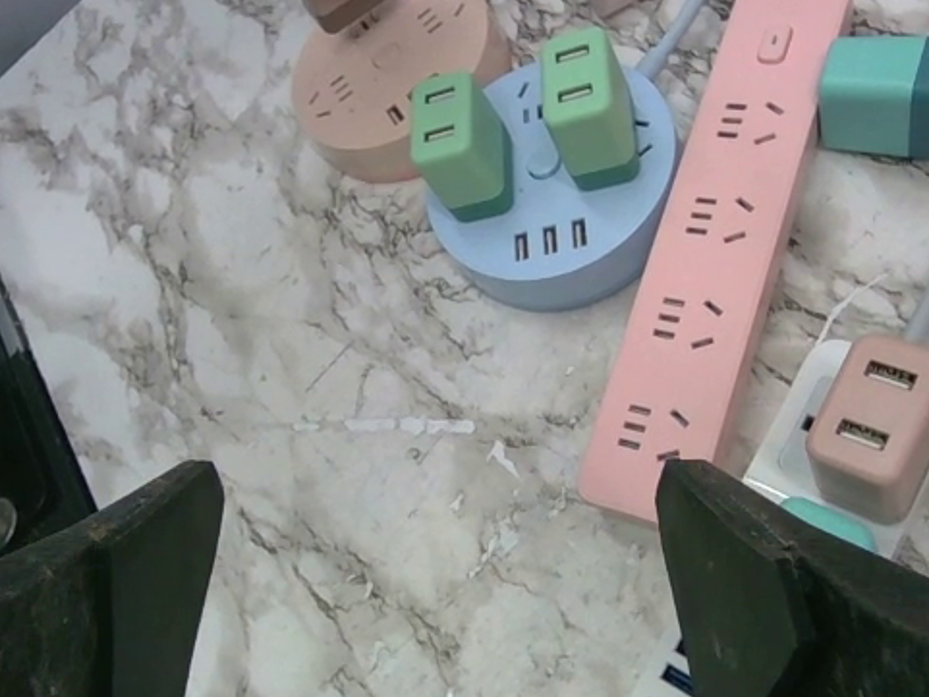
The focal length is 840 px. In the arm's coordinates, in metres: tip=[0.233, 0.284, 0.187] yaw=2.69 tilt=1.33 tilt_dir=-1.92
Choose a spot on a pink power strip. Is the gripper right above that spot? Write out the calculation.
Pink power strip: pixel (680, 371)
Where the gripper would land: (642, 613)
Error right in the image: about 0.026 m
Error up in the image: about 0.076 m
Image right, in the arm's axes = (cos(yaw), sin(yaw)) = (cos(2.69), sin(2.69)) = (-0.900, 0.436)
Image up, in the arm's axes = (-sin(yaw), cos(yaw)) = (-0.436, -0.900)
Move = error right * image right + error up * image up = 0.026 * (-0.900, 0.436) + 0.076 * (-0.436, -0.900) = (-0.057, -0.057) m
Target = tip + move = (0.233, 0.284) + (-0.057, -0.057) = (0.176, 0.227) m
Distance to move = sqrt((-0.057)^2 + (-0.057)^2) = 0.081 m
Lined up (within 0.02 m)? 0.081 >= 0.02, so no
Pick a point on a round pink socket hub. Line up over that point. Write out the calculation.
Round pink socket hub: pixel (429, 33)
Where the gripper would land: (642, 613)
Error right in the image: about -0.070 m
Error up in the image: about 0.268 m
Image right, in the arm's axes = (cos(yaw), sin(yaw)) = (cos(2.69), sin(2.69)) = (-0.900, 0.436)
Image up, in the arm's axes = (-sin(yaw), cos(yaw)) = (-0.436, -0.900)
Move = error right * image right + error up * image up = -0.070 * (-0.900, 0.436) + 0.268 * (-0.436, -0.900) = (-0.054, -0.272) m
Target = tip + move = (0.233, 0.284) + (-0.054, -0.272) = (0.179, 0.012) m
Distance to move = sqrt((-0.054)^2 + (-0.272)^2) = 0.277 m
Lined up before the move (within 0.02 m)? 0.277 >= 0.02, so no
